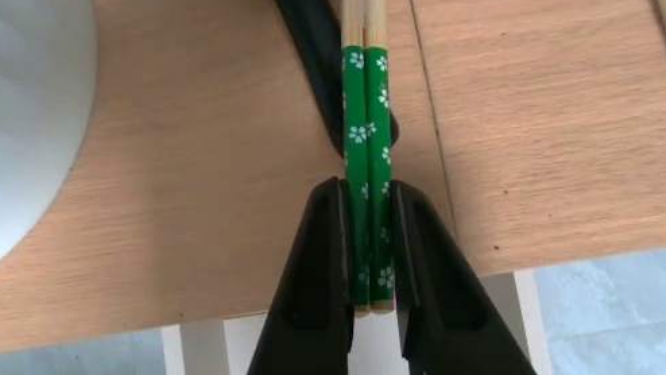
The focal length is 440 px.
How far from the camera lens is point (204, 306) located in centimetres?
14.4

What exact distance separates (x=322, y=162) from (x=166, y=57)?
0.069 metres

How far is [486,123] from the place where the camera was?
14.7 centimetres

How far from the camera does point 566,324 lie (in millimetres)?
825

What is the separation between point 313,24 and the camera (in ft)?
0.511

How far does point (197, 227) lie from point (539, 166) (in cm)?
11.5

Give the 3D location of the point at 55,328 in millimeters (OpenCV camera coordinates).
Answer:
(-93, 48, 146)

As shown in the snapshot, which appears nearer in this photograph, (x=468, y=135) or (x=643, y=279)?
(x=468, y=135)

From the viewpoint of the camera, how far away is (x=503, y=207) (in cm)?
14.2

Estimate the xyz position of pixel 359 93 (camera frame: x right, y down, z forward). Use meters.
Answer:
(0.009, -0.030, 0.145)

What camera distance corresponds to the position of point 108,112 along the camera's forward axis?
158mm

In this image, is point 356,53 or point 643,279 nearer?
point 356,53

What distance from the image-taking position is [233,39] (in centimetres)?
15.9

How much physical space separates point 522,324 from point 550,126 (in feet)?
0.990

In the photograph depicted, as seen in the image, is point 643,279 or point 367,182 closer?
point 367,182

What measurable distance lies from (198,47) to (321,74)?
46 mm

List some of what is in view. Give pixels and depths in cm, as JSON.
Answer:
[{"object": "black utensil", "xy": [297, 33], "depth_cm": 15.8}]

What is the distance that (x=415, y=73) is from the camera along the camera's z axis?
0.499 ft
